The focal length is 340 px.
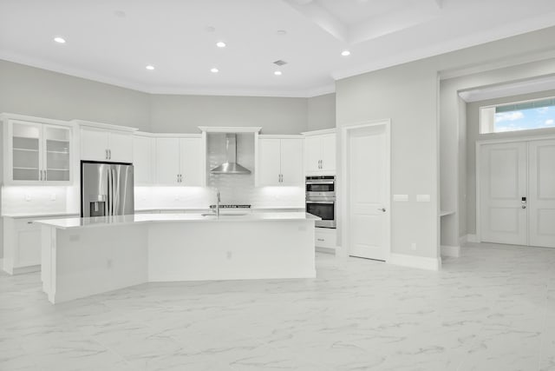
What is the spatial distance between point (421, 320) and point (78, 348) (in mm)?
2950

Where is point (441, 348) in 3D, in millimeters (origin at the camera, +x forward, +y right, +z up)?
(2625, 1273, -1263)

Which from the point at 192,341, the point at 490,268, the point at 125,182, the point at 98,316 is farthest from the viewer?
the point at 125,182

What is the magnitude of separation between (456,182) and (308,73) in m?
3.43

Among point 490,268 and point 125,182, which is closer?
point 490,268

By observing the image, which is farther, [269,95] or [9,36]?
[269,95]

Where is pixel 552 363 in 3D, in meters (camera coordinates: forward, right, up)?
(2.41, 1.96, -1.27)

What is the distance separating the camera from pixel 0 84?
5180mm

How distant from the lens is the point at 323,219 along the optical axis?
6531 mm

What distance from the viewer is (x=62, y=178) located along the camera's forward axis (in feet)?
18.1

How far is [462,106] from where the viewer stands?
7.59m

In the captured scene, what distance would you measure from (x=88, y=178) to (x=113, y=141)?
0.80 meters

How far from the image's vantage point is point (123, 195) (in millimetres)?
6168

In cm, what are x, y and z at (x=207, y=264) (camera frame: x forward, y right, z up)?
(461, -95, -107)

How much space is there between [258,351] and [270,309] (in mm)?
896

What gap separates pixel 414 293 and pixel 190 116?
5544mm

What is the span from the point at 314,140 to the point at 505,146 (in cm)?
429

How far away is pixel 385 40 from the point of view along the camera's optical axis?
4.80 metres

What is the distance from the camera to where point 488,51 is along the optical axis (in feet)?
15.2

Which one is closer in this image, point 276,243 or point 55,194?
point 276,243

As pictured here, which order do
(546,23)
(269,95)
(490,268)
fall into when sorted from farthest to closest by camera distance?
(269,95), (490,268), (546,23)

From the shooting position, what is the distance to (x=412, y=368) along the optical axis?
7.66 ft

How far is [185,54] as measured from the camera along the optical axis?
5.36 metres
